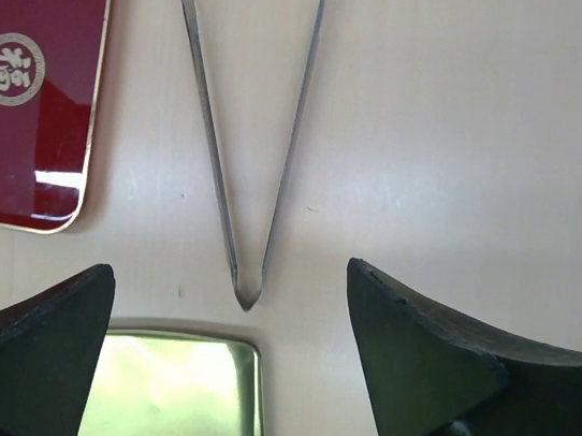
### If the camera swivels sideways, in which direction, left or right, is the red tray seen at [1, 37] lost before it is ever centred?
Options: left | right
right

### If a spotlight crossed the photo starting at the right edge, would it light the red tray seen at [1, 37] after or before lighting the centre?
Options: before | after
after

